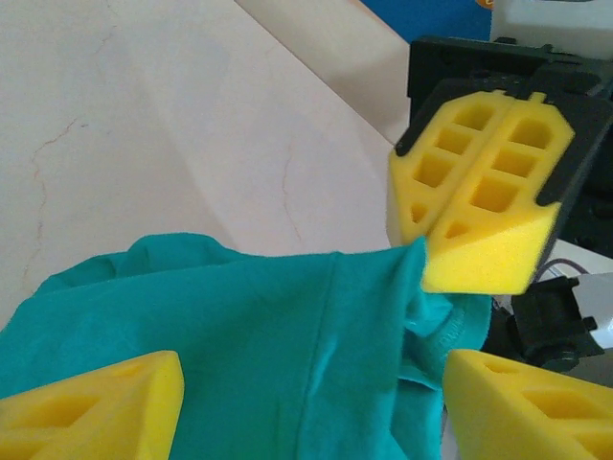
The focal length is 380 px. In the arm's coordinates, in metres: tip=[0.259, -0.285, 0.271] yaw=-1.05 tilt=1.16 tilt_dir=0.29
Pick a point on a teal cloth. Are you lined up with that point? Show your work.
Teal cloth: at (311, 355)
Going straight down, the gripper lands at: (301, 377)
Error right in the image: about 0.002 m
Error up in the image: about 0.006 m
Image right, in the arm's axes = (cos(yaw), sin(yaw)) = (cos(-1.05), sin(-1.05)) = (0.498, -0.867)
Image up, in the arm's axes = (-sin(yaw), cos(yaw)) = (0.867, 0.498)
Move = error right * image right + error up * image up = 0.002 * (0.498, -0.867) + 0.006 * (0.867, 0.498) = (0.006, 0.001) m
Goal = tip + move = (0.259, -0.285) + (0.006, 0.001) = (0.265, -0.284) m
Distance to move = sqrt(0.006^2 + 0.001^2) = 0.006 m
Lined up (within 0.02 m)? 0.006 < 0.02, so yes
